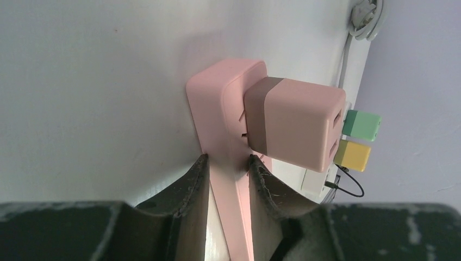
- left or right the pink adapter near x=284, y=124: right
